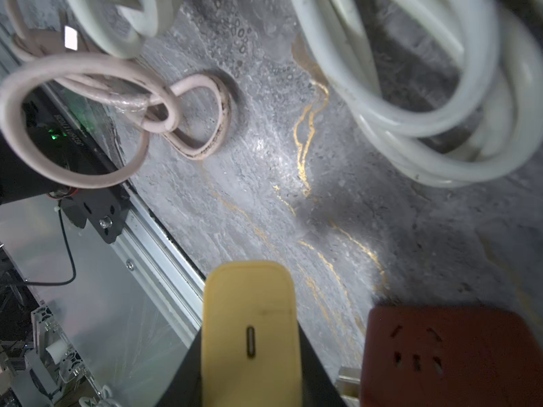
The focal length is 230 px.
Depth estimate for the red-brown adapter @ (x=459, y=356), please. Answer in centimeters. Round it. 9
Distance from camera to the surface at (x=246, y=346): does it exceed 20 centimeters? Nope.
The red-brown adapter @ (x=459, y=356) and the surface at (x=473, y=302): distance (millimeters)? 30
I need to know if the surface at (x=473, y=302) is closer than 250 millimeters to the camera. Yep.
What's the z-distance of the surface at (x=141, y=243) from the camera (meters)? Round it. 0.23
